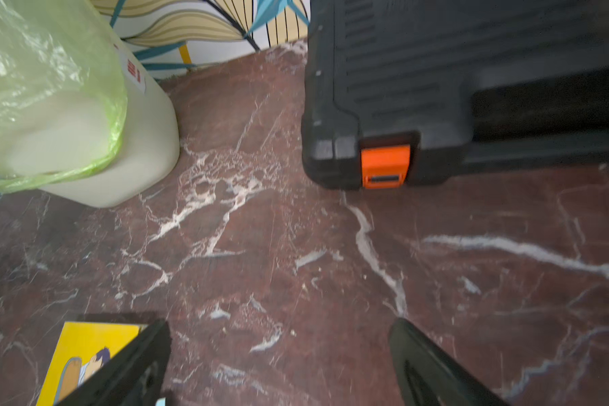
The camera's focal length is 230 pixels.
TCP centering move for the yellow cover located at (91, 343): 0.222 m to the left, then 0.174 m down
